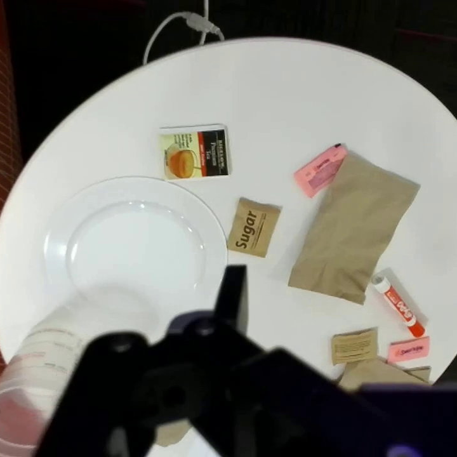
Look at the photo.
Input: What distance separates the tea packet @ (197, 153) from the camera? [cm] Number only.
Output: 46.8
Input: Ignore everything else; how wide is the tea packet @ (197, 153)? [cm] Number only.
Output: 6.1
